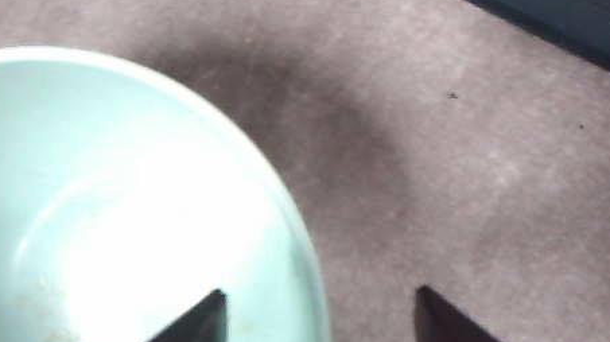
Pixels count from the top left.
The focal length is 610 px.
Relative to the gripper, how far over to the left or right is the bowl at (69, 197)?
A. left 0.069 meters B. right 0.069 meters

A

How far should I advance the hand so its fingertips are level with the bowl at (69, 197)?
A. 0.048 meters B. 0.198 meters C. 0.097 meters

A

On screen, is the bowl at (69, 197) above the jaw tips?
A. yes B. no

A

